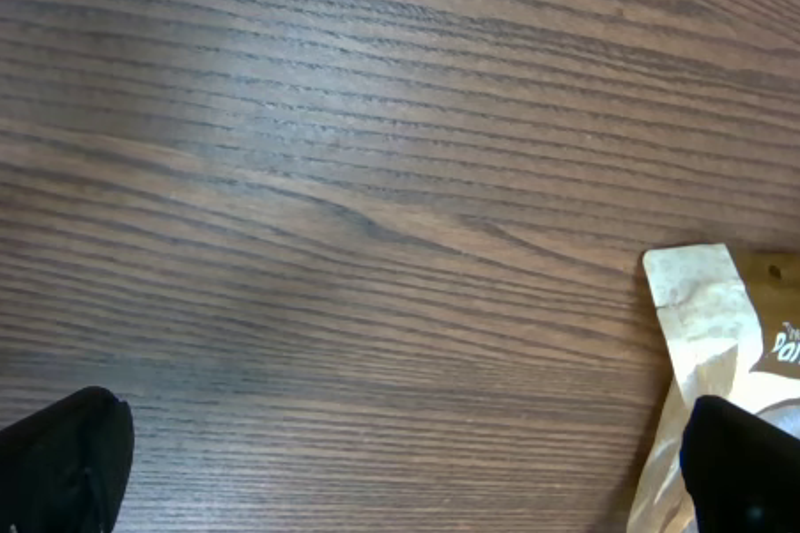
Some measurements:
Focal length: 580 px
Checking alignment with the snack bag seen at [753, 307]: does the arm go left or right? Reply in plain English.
Should be right.
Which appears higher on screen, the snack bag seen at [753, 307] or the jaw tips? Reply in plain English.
In the photo, the snack bag seen at [753, 307] appears higher than the jaw tips.
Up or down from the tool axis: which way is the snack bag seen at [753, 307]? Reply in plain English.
Go down.
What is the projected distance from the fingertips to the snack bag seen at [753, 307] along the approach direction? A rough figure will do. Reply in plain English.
Looks like 14 centimeters.
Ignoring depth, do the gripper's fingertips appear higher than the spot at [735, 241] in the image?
No.
